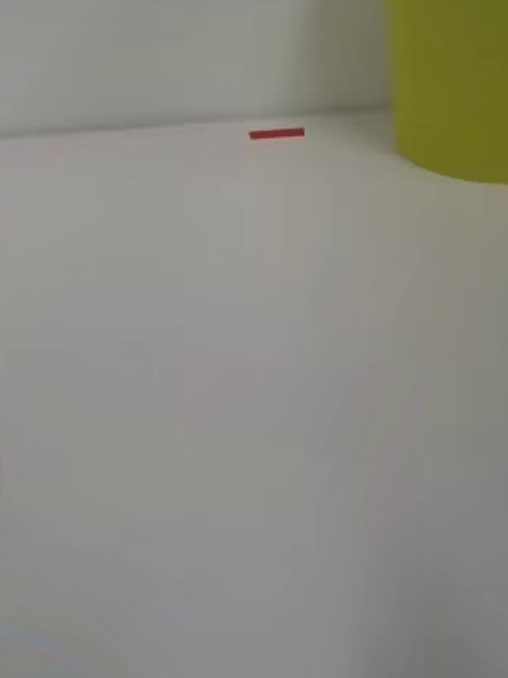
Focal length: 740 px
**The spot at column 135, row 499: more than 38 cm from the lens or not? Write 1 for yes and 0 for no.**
0

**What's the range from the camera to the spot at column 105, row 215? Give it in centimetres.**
I'd say 49.5 cm.

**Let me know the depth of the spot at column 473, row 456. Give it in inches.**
Maybe 11.6 in.

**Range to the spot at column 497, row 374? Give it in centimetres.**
It's about 33.3 cm away.

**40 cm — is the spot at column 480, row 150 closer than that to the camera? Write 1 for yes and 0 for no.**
0

